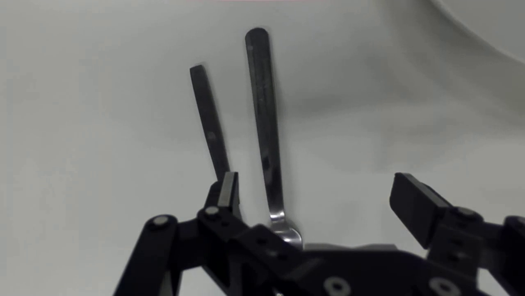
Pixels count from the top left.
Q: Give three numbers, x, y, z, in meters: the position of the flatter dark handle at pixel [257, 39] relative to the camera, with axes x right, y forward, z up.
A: (0.000, 0.184, 0.071)
